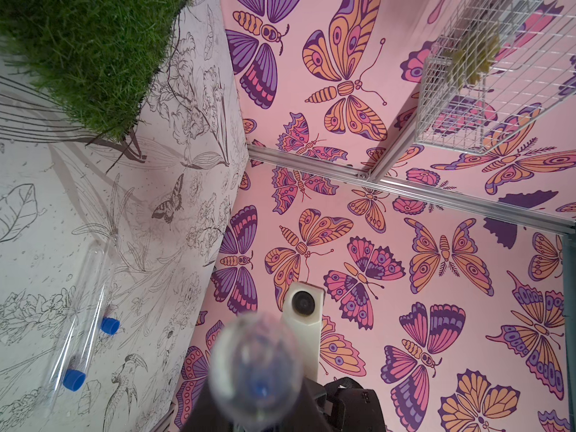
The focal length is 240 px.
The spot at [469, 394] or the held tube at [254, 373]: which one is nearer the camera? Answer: The held tube at [254, 373] is closer.
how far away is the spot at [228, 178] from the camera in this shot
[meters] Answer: Depth: 0.629 meters.
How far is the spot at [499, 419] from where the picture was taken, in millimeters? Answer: Roughly 659 millimeters.
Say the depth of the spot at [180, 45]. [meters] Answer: About 0.299 meters.
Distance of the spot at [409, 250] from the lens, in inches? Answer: 29.8 inches or so.
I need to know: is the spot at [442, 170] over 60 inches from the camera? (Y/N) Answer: N
